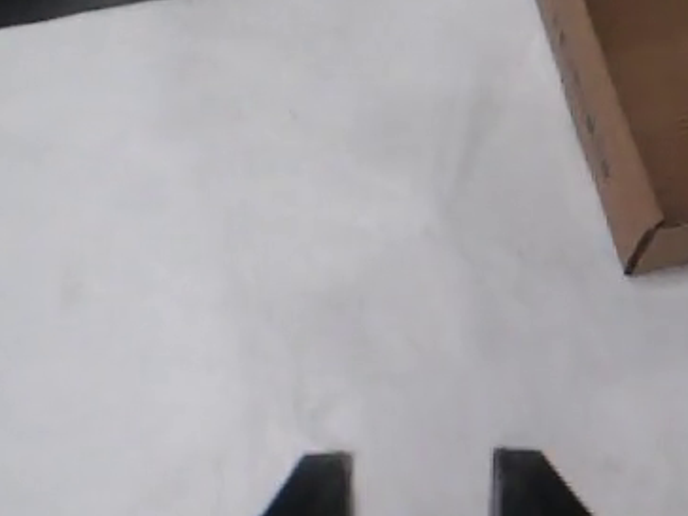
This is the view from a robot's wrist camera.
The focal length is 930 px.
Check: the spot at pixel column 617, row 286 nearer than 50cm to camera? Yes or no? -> yes
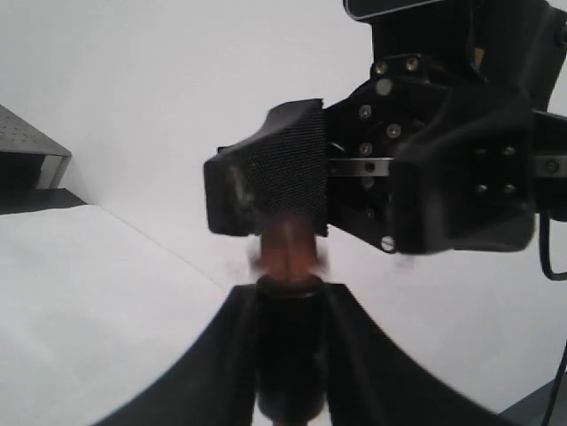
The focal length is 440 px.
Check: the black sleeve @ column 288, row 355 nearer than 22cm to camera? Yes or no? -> yes
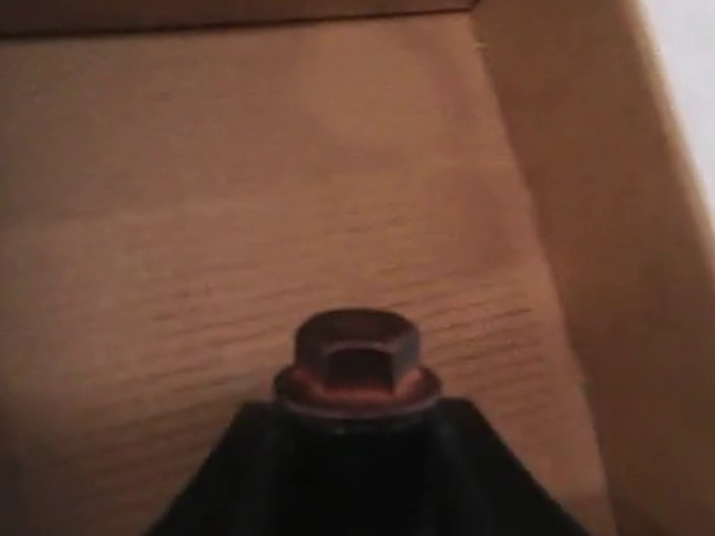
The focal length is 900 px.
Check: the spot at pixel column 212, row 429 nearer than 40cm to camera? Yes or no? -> yes
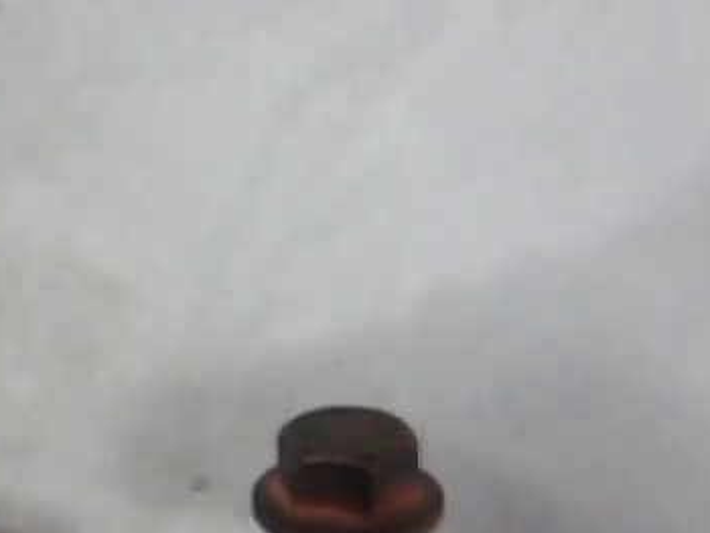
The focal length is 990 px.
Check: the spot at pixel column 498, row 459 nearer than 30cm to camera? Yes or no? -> yes
